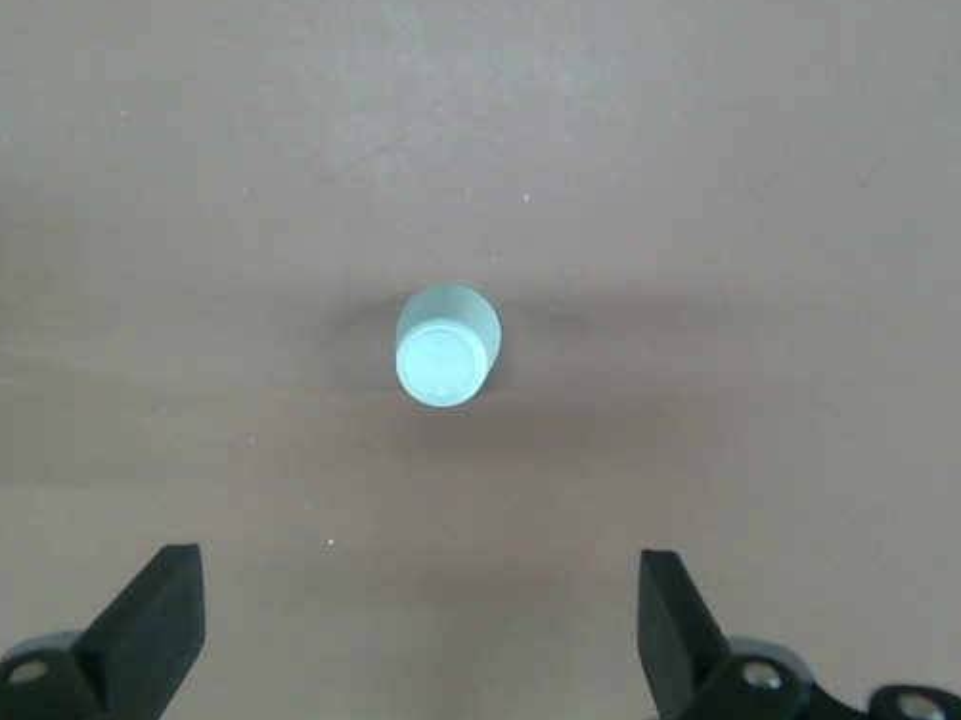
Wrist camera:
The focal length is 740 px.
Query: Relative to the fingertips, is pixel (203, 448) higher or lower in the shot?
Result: higher
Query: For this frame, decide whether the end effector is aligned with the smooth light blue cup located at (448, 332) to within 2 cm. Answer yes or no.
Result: yes
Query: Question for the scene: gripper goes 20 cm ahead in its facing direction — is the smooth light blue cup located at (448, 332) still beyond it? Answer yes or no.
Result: yes
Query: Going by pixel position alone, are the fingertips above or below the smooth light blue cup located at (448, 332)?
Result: below
